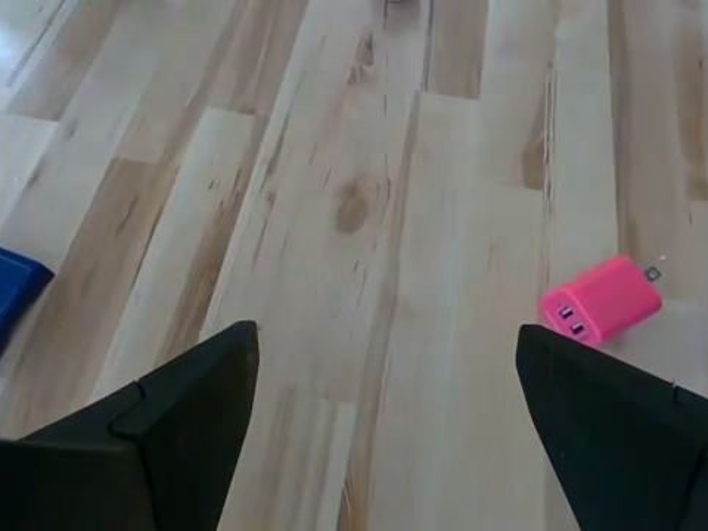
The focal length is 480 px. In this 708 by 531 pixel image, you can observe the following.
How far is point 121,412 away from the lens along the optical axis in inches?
2.54

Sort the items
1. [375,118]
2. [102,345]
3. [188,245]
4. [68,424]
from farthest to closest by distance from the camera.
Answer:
[375,118]
[188,245]
[102,345]
[68,424]

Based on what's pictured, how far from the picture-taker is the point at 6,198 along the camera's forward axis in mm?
278

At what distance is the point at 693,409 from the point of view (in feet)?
0.222

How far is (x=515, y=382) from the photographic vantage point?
244mm

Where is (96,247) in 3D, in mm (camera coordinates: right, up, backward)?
(-146, 10, -267)

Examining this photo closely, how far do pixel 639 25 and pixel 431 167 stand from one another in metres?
0.208

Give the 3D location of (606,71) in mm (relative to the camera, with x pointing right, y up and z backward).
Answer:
(176, 135, -334)

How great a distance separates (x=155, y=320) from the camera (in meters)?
0.251

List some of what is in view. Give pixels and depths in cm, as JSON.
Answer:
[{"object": "pink plug block", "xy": [602, 300], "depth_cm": 23.0}]

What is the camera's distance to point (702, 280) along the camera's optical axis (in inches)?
10.67

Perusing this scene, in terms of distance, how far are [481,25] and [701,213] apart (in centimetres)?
19.4

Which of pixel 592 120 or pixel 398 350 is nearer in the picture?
pixel 398 350

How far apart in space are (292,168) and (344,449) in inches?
6.47

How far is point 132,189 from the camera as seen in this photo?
0.283 m

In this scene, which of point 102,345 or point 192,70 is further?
point 192,70

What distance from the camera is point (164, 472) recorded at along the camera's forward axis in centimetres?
6.3

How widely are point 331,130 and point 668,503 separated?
27.5 centimetres
